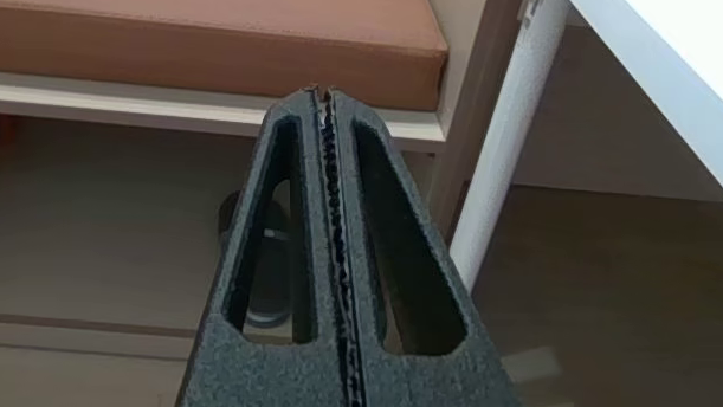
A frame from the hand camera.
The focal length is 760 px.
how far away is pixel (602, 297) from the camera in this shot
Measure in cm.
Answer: 135.3 centimetres
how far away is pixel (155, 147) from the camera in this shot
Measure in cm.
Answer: 129.5 centimetres
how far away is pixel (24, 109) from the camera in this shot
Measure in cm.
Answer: 79.7 centimetres
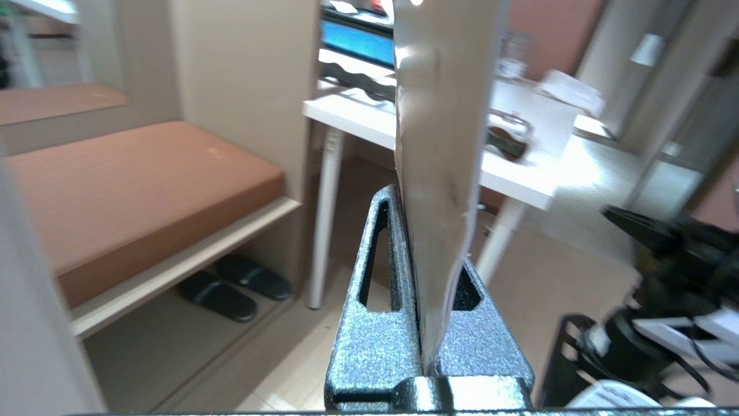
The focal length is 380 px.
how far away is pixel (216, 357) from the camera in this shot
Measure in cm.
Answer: 102.2 centimetres
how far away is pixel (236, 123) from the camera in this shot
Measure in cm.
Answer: 104.4 centimetres
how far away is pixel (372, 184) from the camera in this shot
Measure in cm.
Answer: 203.4 centimetres
